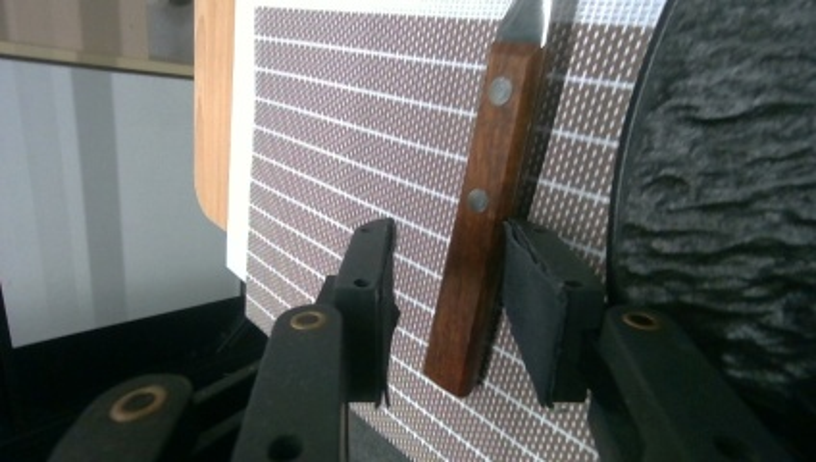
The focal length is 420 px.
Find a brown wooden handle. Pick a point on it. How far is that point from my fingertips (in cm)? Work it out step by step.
Where the fingertips would meet: at (444, 259), depth ~ 11.4 cm
Brown wooden handle: at (462, 318), depth ~ 12.0 cm
Ahead = object depth - fingertip depth = 12.0 - 11.4 = 0.6 cm
Right of the fingertips ~ 0.6 cm
Down from the fingertips ~ 1.8 cm
Straight-line distance = sqrt(ahead**2 + right**2 + down**2) = sqrt(0.6**2 + 0.6**2 + 1.8**2) = 2.0 cm
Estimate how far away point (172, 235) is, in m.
1.17
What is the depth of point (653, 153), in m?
0.07
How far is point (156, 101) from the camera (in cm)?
107.4
